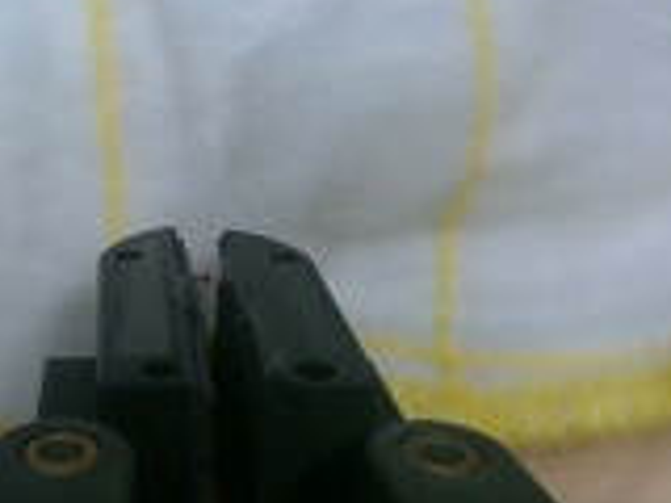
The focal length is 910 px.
**Question:** Please determine how far apart the cloth at (274, 48) and pixel (517, 236) are. Round it. Spell it out.
**Answer:** four centimetres

**Question:** camera to pixel (73, 23) distance pls
Round it. Spell it out.
**Answer:** twelve centimetres

**Question:** From the camera, how far is the cloth at (274, 48)? Round it. Spell it out.
**Answer:** twelve centimetres

**Question:** Guess how far pixel (614, 194) is from the lens. Round it. Spell it out.
**Answer:** thirteen centimetres

**Question:** From the camera's point of view, is pixel (274, 379) or pixel (425, 366) farther away?
**Answer:** pixel (425, 366)

**Question:** Work out how far pixel (283, 98) is from the camera's viewpoint. Round it. Spell it out.
**Answer:** eleven centimetres

**Question:** Give the 3D distance separating pixel (425, 366) and pixel (73, 23). Round it. Spell it out.
**Answer:** seven centimetres

